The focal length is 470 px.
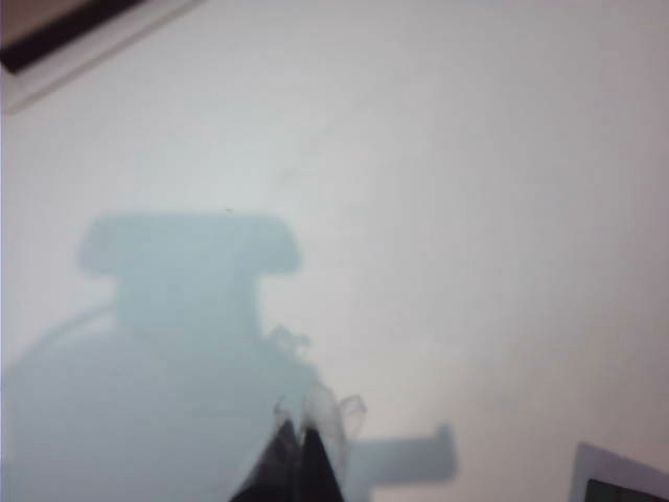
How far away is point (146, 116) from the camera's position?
0.206m

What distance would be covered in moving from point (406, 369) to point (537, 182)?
0.110m

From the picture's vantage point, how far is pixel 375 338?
19.6 centimetres

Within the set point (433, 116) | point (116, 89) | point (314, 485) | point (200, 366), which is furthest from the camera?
point (433, 116)

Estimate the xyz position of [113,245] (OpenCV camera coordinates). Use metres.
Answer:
(-0.091, -0.003, 0.190)

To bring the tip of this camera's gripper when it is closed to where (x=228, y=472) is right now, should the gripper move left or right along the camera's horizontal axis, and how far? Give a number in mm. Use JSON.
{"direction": "left", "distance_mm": 33}

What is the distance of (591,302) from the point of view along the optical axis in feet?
0.704

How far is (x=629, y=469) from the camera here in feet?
0.647

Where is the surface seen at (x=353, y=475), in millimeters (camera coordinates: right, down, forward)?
(4, 85, 181)

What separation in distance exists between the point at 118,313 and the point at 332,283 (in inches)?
3.31

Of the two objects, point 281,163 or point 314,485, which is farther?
point 281,163

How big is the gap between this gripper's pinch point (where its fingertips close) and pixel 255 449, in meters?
0.093

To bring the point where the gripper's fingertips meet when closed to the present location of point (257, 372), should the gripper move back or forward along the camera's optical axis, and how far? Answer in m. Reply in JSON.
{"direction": "forward", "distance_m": 0.090}

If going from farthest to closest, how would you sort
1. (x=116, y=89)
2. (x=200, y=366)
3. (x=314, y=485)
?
(x=116, y=89) > (x=200, y=366) > (x=314, y=485)

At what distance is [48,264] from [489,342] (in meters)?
0.180

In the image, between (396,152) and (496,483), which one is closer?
(496,483)

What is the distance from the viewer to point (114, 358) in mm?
179

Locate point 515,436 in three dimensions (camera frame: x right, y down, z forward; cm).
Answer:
(7.0, 7.5, 19.4)

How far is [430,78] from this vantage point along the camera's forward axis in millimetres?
233

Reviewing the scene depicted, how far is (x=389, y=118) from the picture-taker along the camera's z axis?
0.224 m

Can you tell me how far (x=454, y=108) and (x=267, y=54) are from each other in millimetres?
93

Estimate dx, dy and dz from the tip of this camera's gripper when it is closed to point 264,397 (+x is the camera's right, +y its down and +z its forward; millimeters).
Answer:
(-21, 18, 88)

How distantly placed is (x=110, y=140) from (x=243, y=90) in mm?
61

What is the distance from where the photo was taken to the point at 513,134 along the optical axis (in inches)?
9.15

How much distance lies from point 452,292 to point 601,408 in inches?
3.11

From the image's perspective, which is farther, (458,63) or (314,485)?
(458,63)

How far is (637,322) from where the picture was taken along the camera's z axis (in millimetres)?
215
